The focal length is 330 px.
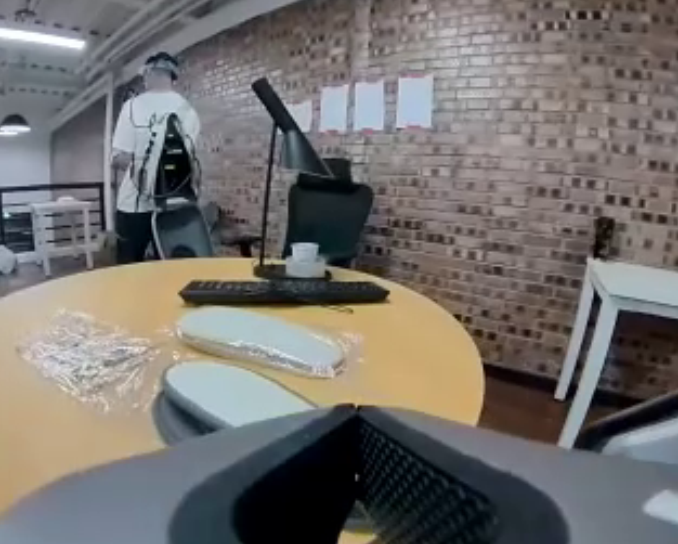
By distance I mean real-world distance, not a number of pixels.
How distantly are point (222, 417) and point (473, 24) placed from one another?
204.5 centimetres

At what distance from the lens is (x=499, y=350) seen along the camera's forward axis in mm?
1715

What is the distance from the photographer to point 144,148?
4.791ft

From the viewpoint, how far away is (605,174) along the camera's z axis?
4.108ft

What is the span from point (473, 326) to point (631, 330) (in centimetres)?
84.3

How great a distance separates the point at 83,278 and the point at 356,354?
77.6cm

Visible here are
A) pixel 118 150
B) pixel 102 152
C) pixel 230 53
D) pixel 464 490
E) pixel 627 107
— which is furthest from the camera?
pixel 102 152

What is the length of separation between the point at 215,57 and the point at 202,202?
1381mm

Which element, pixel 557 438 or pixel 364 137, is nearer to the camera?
pixel 557 438

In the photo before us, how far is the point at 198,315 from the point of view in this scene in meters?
0.529

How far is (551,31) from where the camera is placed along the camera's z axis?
3.997 ft

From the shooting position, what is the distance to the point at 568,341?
4.902ft

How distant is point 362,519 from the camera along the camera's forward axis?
0.750ft

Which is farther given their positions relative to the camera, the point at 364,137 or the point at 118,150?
the point at 364,137

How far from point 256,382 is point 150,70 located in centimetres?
187.6

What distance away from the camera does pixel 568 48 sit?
119.9 centimetres

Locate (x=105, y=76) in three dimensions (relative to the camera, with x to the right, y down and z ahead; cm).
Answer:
(-341.7, -275.4, 370.8)

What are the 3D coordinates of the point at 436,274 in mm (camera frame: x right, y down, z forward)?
(563, 16, 1843)

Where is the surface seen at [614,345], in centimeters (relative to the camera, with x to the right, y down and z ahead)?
(139.0, 39.7, 134.7)

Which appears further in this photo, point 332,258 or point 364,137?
point 364,137

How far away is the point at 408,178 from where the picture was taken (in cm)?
182.3

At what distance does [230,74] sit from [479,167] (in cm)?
225.4

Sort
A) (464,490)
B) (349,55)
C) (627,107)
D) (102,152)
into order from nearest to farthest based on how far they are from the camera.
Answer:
1. (464,490)
2. (627,107)
3. (349,55)
4. (102,152)
